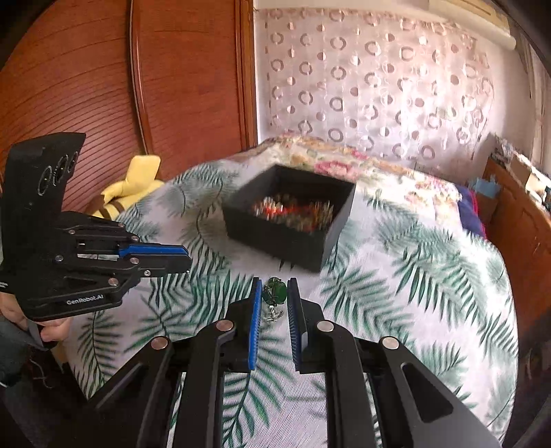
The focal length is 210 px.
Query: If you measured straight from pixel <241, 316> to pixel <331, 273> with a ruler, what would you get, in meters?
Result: About 0.158m, straight-line.
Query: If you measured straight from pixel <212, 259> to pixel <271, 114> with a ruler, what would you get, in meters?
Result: About 2.256m, straight-line.
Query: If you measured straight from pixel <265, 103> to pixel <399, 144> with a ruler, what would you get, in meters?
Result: About 1.462m, straight-line.
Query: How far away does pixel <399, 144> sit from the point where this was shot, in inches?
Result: That's 65.0in.
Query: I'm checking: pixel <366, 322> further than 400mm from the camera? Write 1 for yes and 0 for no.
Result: 0
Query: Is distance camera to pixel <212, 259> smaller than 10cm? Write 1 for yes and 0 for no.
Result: 0
